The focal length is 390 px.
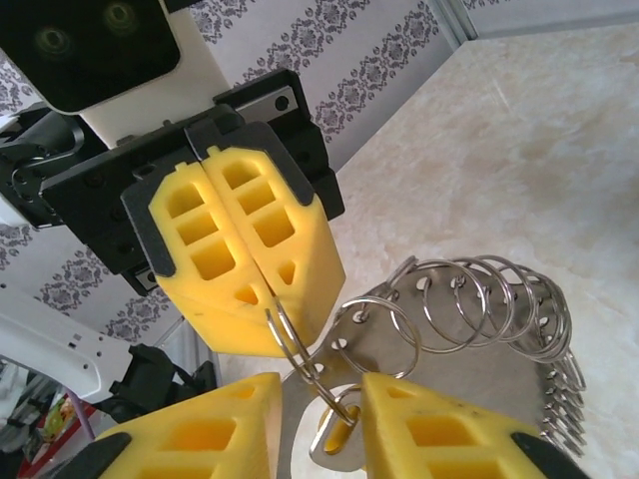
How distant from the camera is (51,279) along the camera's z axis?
71.3 cm

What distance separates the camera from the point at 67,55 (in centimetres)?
10.6

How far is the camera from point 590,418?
0.260 m

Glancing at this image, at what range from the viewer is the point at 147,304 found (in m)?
0.788

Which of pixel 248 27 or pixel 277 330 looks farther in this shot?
pixel 248 27

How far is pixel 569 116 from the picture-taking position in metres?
0.442

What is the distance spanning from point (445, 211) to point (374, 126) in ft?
1.240

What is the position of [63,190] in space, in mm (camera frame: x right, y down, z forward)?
(-85, -18, 128)

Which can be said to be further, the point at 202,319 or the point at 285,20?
the point at 285,20

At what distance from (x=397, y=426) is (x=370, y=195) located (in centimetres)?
57.3

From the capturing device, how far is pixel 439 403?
0.074 m

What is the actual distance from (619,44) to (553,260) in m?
0.313

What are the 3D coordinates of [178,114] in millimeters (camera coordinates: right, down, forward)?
(-54, -49, 148)

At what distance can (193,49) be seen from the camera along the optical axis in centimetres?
13.3

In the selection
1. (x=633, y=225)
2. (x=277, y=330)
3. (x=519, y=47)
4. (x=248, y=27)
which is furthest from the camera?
(x=248, y=27)

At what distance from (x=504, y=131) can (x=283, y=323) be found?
50.2 cm

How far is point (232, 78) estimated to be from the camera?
0.685 m
